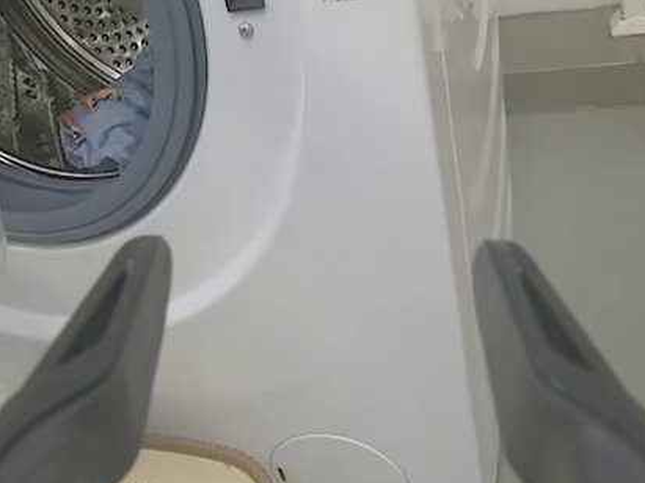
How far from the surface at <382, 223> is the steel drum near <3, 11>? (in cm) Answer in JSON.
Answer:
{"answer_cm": 59.5}
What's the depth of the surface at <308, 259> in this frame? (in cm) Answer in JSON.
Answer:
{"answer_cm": 48.1}
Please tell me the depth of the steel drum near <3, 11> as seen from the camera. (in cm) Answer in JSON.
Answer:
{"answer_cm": 83.0}
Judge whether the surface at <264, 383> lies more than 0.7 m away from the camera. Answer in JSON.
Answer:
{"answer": false}
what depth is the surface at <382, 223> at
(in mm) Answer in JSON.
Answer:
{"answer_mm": 453}
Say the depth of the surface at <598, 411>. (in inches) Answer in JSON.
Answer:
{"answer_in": 3.0}
